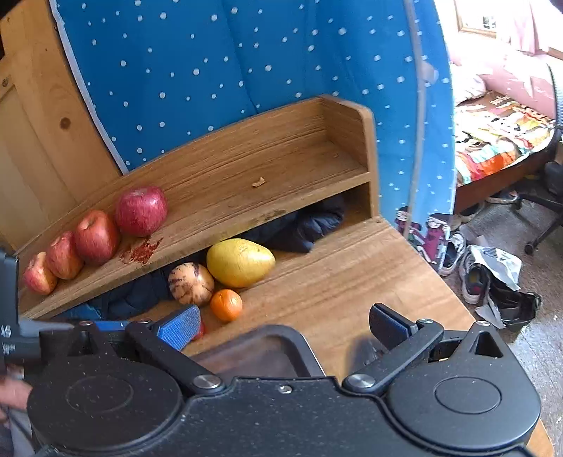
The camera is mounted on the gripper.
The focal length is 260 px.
Input: Figure out whether the striped melon-like fruit near 191,283 or the wooden shelf near 282,165 is nearer the camera.
(1) the striped melon-like fruit
(2) the wooden shelf
Output: 1
Input: What distance is the metal tray near 260,352 from the camera at?
(1) 6.3 inches
(2) 9.1 inches
Output: 2
Input: Is it the orange mandarin near 226,305 or the dark blue jacket near 303,225 that's closer to the camera?
(1) the dark blue jacket
(2) the orange mandarin
Output: 2
Input: At what distance from the camera does the dotted blue panel near 229,70 appear?
(1) 4.9 inches
(2) 10.4 inches
Output: 2
Input: Set the gripper width for the orange mandarin near 226,305: how wide is it?
(1) 0.4 inches
(2) 1.4 inches
(3) 0.2 inches
(4) 0.8 inches
Output: 2
